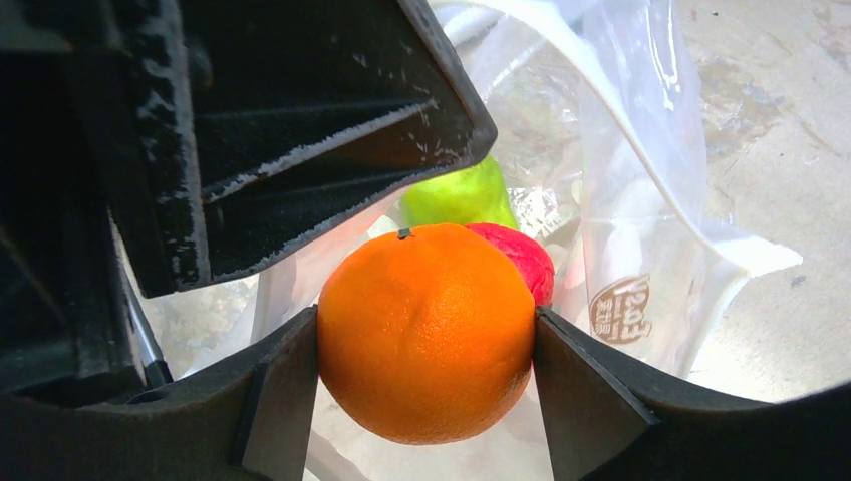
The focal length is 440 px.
How long is a straight line from the fingertips to the orange at 427,315? Report lengths in centimeters. Number only. Answer: 3.5
